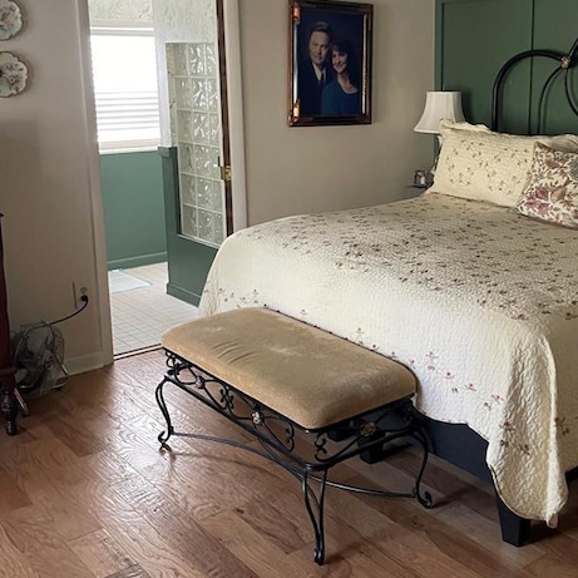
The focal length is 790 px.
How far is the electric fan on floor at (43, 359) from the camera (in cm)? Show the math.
Edge pixels: (40, 322), (39, 395)
Real size ≈ 34.0 cm
Apparent size = sqrt((40 - 39)^2 + (395 - 322)^2) = 73 px
Depth = focal length * real size / apparent size = 790 * 34.0 / 73 = 367.9 cm
